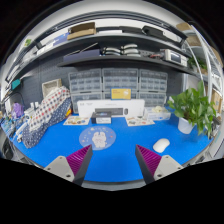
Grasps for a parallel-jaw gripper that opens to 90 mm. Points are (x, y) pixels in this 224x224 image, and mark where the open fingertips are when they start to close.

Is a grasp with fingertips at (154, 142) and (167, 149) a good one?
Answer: Yes

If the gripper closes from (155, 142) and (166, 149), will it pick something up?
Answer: Yes

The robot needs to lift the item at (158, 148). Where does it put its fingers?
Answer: [[155, 142], [166, 149]]

